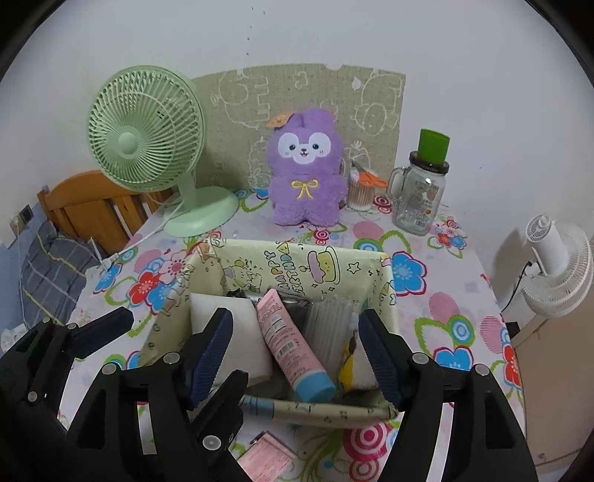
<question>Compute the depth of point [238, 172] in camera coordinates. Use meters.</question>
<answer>0.507 meters</answer>
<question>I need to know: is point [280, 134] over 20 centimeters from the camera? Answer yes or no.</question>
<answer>Yes</answer>
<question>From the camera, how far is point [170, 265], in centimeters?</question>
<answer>35.3 centimeters</answer>
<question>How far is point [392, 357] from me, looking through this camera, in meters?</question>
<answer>0.076 meters</answer>
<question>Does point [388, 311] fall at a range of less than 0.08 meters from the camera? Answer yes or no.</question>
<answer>No</answer>
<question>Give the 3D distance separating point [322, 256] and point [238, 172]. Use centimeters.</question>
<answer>37.8 centimeters</answer>
